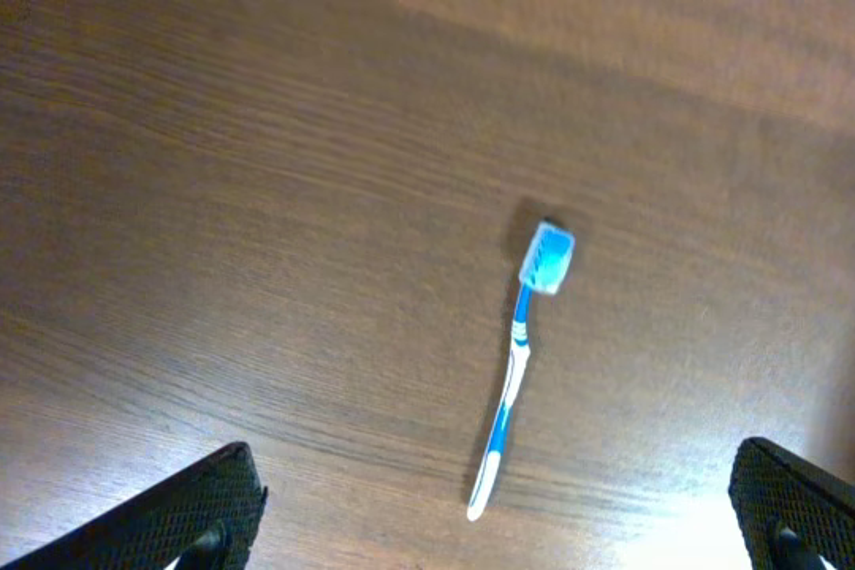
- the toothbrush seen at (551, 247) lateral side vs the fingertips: right
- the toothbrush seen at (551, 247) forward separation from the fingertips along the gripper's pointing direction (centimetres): 20.4
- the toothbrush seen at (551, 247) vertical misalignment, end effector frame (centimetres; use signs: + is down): 3.8
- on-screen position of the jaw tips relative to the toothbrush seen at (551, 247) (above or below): below
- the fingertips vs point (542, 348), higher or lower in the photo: lower
